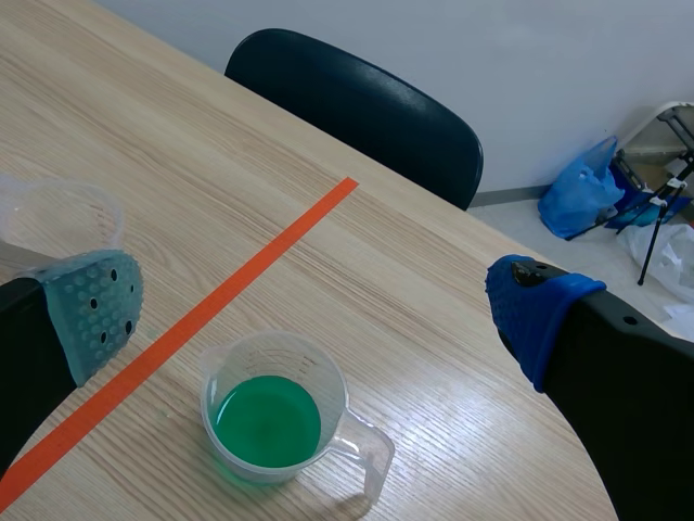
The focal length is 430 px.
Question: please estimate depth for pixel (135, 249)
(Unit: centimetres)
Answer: That's 41.4 centimetres.

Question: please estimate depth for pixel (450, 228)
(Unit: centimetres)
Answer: That's 55.2 centimetres.

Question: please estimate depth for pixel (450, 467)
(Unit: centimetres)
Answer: That's 35.3 centimetres.

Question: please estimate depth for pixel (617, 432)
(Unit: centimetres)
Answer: That's 7.5 centimetres.

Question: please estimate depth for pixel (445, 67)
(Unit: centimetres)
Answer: That's 117.8 centimetres.

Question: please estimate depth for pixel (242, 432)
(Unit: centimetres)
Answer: That's 31.2 centimetres.

